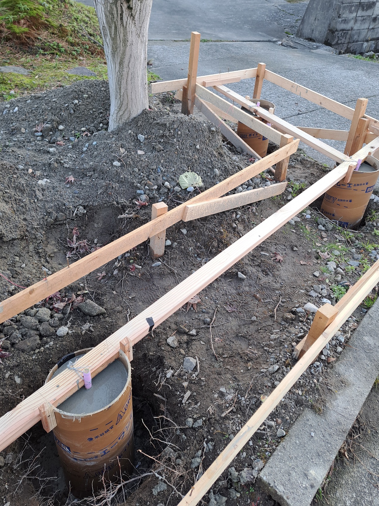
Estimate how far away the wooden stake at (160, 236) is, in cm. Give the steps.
Edge pixels: (160, 202), (157, 258)
Real size ≈ 30.8 cm
Size in the image = √((160 - 157)² + (258 - 202)²) = 56 px
Focal length ≈ 410 px
Distance = focal length × real size / size in the image = 410 × 30.8 / 56 = 225.5 cm
